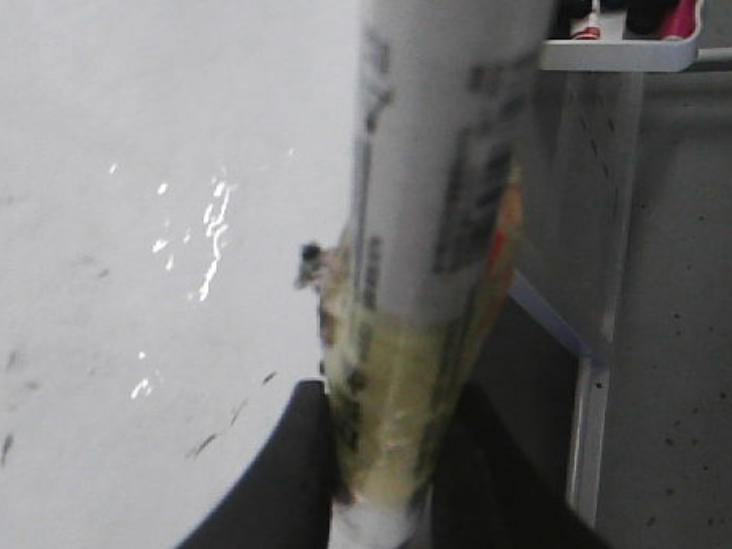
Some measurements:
Depth of point column 226, row 264 from the viewer? Round it. -> 7in.
Give the depth of point column 293, row 13 relative to the camera. Round it. -> 8in.
What is the direct line distance between point column 226, row 264 and point column 428, row 327? Round it. -> 5in.
Which is farther away in this picture, point column 145, row 182 or point column 428, row 327? -> Point column 145, row 182.
